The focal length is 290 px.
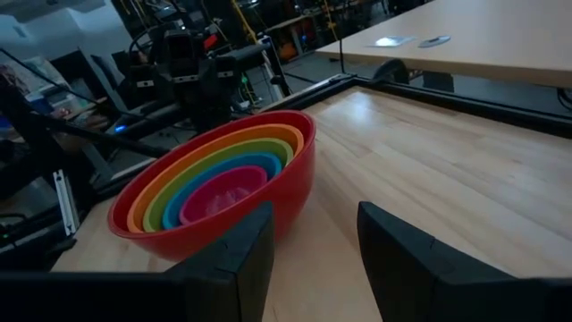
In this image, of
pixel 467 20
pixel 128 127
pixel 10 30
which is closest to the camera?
pixel 467 20

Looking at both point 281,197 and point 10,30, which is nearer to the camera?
point 281,197

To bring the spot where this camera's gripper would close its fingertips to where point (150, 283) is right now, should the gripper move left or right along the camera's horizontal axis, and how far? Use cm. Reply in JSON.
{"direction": "left", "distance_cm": 2.7}

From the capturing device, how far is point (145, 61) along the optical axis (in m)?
0.52

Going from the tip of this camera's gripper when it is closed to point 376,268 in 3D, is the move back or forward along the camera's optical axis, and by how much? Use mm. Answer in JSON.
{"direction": "back", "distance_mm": 22}

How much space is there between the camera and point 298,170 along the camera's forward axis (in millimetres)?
288

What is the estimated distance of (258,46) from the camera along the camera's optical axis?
1295 mm

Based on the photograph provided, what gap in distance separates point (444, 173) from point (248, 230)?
0.34 metres

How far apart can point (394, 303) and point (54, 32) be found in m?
4.47

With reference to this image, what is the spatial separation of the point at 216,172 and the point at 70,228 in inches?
16.38

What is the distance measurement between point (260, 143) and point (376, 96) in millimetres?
374

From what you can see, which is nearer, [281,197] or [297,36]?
[281,197]

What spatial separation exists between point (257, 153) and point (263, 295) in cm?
32.0

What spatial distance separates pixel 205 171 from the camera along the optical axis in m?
0.42

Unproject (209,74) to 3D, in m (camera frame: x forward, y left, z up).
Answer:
(0.520, 0.141, 0.158)

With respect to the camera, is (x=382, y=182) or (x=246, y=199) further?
(x=382, y=182)

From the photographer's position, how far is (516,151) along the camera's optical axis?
34.0 centimetres

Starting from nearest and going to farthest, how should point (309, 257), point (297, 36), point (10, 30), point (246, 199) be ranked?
1. point (246, 199)
2. point (309, 257)
3. point (10, 30)
4. point (297, 36)

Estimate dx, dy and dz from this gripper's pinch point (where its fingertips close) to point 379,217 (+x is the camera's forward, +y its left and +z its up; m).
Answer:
(-0.020, -0.018, 0.001)

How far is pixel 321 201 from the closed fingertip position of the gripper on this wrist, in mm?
286

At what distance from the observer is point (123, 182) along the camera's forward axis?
73.6cm

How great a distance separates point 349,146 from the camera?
0.50 meters

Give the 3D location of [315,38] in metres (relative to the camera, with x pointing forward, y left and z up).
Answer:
(5.282, -0.502, 2.275)

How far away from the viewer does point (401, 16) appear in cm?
136.1

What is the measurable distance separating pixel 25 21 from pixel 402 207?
4436mm

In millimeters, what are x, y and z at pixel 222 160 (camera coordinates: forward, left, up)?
(428, 97, 3)

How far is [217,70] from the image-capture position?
0.54m
